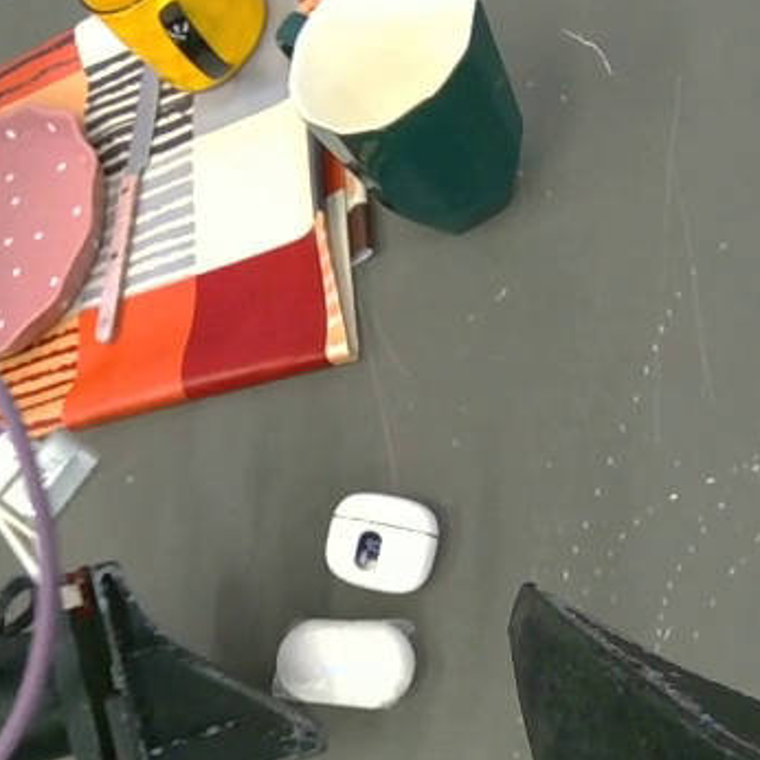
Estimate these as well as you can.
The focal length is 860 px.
What's the remaining forward stroke to the yellow mug at [168, 3] (cm)?
=> 43.6
How far does the arm still need to advance before the fingertips are even with the striped placemat at [233, 288] (cm)?
=> 33.4
What's the lateral misalignment of the striped placemat at [233, 288] relative to the jaws (cm)? Positive means right.
=> -2.0
What's the horizontal offset of the yellow mug at [168, 3] from the tool tip in this view (cm)? Positive means right.
=> -5.5
